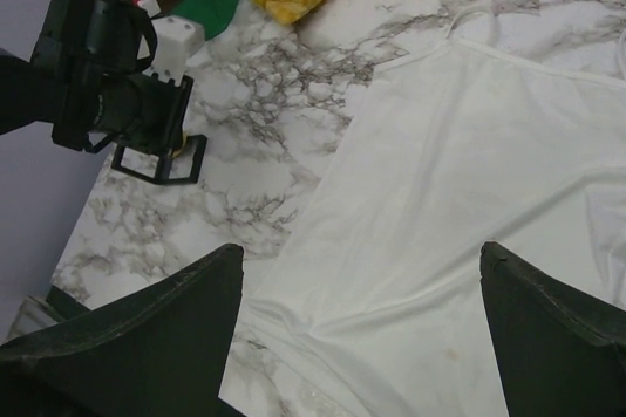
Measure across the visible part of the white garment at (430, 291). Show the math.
Real size ≈ 36.7 cm
Edge pixels: (354, 413), (568, 71)
Size in the image = √((568 - 354)² + (413 - 71)²) = 403 px
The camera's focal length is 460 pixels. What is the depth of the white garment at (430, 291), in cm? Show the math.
Depth = focal length · real size / size in the image = 460 · 36.7 / 403 = 41.9 cm
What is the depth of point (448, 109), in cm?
46.7
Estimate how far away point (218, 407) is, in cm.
48.9
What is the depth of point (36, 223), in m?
0.702
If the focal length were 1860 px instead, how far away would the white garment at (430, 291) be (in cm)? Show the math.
Depth = focal length · real size / size in the image = 1860 · 36.7 / 403 = 169.4 cm
